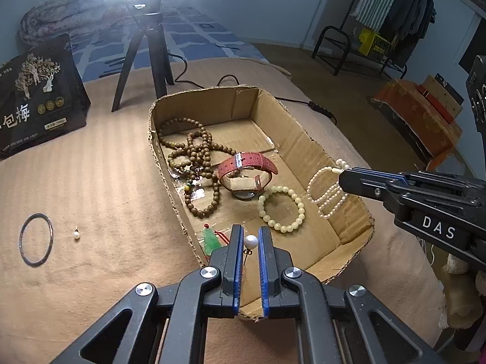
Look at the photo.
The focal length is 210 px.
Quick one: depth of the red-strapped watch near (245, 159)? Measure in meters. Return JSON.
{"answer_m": 0.209}
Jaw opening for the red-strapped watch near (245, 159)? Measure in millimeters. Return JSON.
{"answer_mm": 64}
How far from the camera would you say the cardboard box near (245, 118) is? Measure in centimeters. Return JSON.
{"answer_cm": 33.5}
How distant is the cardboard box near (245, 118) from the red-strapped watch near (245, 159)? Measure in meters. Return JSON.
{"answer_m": 0.149}
